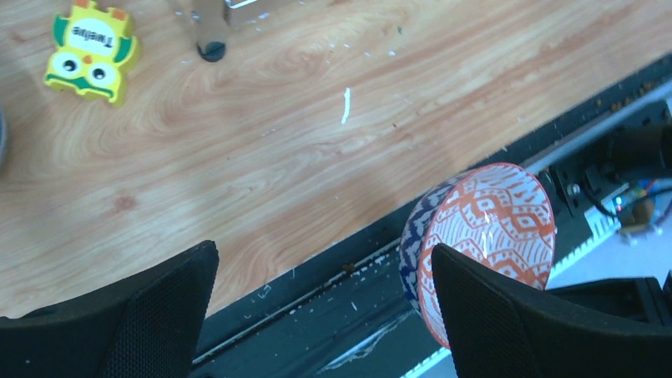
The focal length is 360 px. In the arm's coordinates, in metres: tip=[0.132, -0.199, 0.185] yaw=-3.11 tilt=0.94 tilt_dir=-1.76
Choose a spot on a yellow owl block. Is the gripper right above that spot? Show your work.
Yellow owl block: at (95, 56)
Spot straight below the gripper: (267, 230)
Offset right in the image ≈ -0.132 m
Offset up in the image ≈ 0.128 m
Image right, in the arm's axes = (cos(yaw), sin(yaw)) = (cos(-3.11), sin(-3.11)) = (-1.000, -0.032)
Image up, in the arm's axes = (-sin(yaw), cos(yaw)) = (0.032, -1.000)
Move = offset right × image right + offset up × image up = -0.132 × (-1.000, -0.032) + 0.128 × (0.032, -1.000) = (0.136, -0.124) m
Goal = tip + move = (0.132, -0.199) + (0.136, -0.124) = (0.268, -0.323) m
Length of the move = √(0.136² + (-0.124)²) = 0.184 m
Lined up (within 0.02 m)? 0.184 ≥ 0.02, so no
